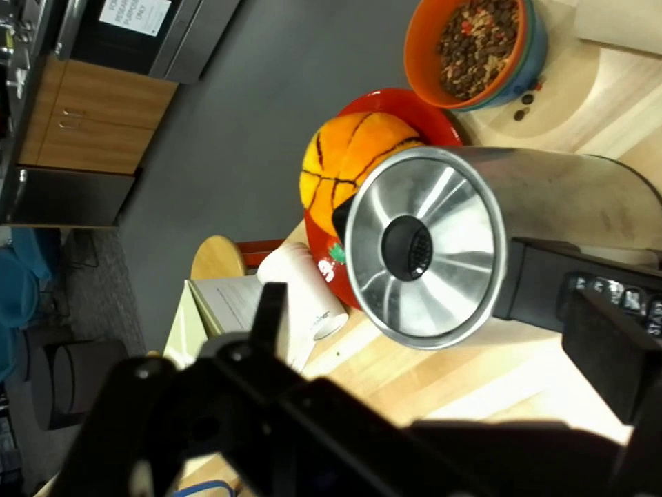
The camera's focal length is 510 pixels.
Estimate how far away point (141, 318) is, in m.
3.92
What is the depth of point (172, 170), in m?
3.56
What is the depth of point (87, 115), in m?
3.33
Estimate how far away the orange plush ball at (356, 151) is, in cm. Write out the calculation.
Physical size ≈ 13.3 cm
Opposite edges: (304, 206), (391, 115)
Apparent size = √((391 − 304)² + (206 − 115)²) = 126 px
Depth = focal length × physical size / apparent size = 510 × 13.3 / 126 = 53.8 cm
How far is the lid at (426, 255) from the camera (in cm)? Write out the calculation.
Physical size ≈ 11.7 cm
Opposite edges: (413, 148), (438, 348)
Apparent size = √((438 − 413)² + (348 − 148)²) = 202 px
Depth = focal length × physical size / apparent size = 510 × 11.7 / 202 = 29.5 cm
